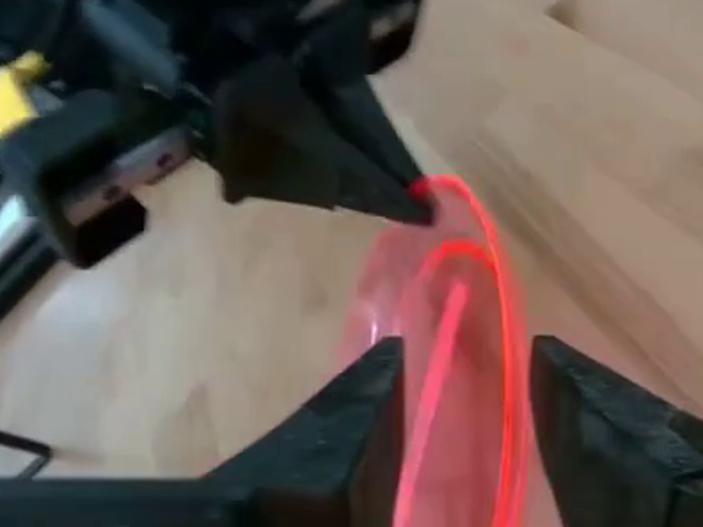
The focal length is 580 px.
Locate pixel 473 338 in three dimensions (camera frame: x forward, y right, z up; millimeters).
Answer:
(236, 51, -31)

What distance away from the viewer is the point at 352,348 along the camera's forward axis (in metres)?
0.279

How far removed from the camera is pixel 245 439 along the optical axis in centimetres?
29.7

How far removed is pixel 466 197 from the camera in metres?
0.277

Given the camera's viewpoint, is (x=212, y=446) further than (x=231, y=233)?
No

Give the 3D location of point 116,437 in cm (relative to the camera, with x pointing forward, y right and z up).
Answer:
(37.5, -14.5, -10.9)

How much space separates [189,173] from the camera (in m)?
0.498

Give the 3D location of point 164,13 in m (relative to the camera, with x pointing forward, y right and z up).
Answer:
(0.194, -0.060, 0.081)

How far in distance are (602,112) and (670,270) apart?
0.292 feet

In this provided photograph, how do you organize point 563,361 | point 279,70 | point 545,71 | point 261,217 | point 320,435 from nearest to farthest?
point 320,435 → point 563,361 → point 279,70 → point 545,71 → point 261,217

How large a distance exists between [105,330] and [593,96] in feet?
1.240

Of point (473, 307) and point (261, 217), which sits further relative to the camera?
point (261, 217)

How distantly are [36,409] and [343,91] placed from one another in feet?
1.276

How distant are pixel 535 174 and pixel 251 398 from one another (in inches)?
7.24

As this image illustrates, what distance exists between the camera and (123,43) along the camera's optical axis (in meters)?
0.208

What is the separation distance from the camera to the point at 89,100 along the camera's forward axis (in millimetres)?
173

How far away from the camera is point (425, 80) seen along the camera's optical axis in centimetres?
34.7

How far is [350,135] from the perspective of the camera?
20.6 centimetres

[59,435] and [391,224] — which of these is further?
[59,435]

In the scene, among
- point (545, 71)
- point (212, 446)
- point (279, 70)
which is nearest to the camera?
point (279, 70)

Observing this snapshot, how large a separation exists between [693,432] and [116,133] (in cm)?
16.1

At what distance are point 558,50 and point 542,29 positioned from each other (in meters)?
0.024

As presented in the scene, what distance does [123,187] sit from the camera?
0.191m
